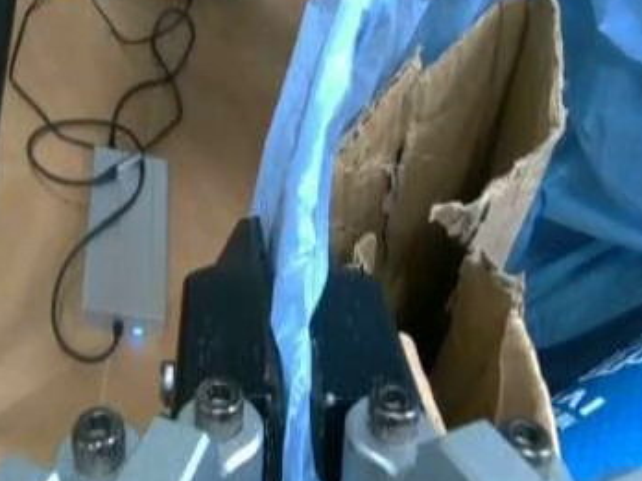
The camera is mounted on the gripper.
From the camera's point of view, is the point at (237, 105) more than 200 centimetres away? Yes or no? no
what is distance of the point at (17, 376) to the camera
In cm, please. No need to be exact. roughly 84 centimetres
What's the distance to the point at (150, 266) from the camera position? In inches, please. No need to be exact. roughly 38 inches
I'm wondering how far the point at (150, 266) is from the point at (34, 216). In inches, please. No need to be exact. roughly 8 inches
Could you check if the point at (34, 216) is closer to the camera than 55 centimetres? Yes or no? no
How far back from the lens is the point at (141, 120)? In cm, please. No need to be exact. roughly 115 centimetres
